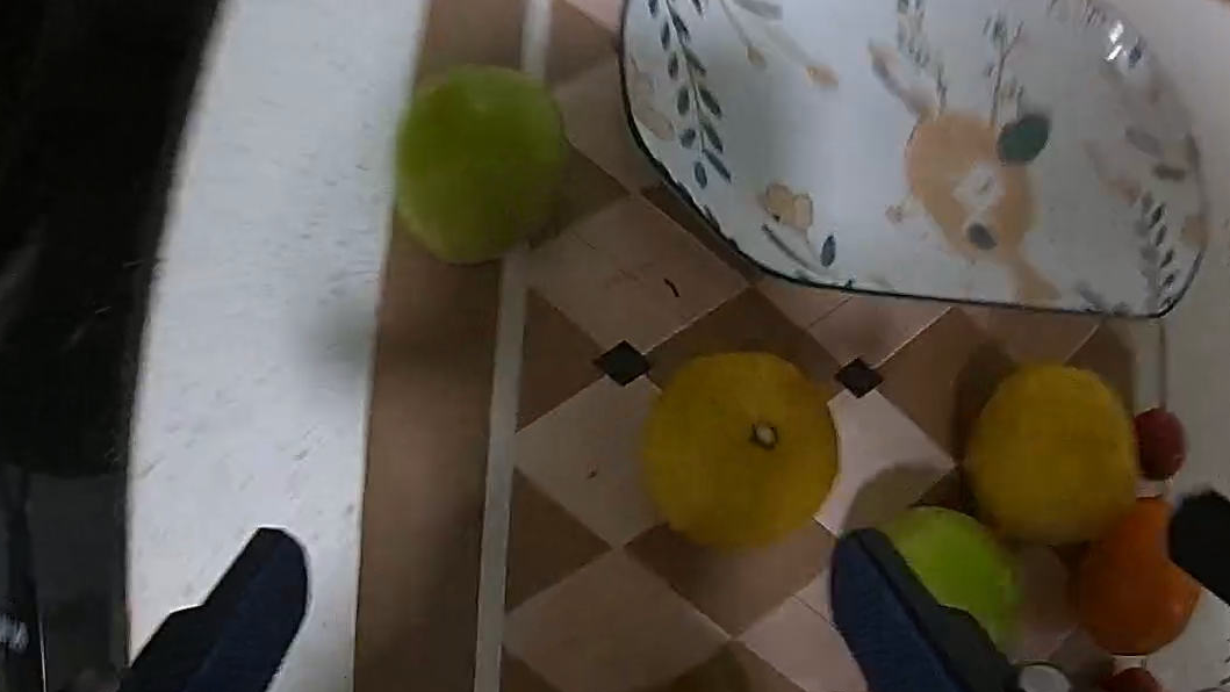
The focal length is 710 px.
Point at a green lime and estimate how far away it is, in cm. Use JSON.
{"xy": [482, 164], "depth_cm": 19.9}
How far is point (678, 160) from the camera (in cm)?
22.6
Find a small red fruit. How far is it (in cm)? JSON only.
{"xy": [1162, 442], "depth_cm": 21.3}
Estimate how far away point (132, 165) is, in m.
0.24
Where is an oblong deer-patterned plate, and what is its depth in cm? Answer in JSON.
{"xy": [910, 114], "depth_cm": 24.8}
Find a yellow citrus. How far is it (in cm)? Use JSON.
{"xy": [741, 448], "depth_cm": 18.1}
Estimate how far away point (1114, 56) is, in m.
0.25
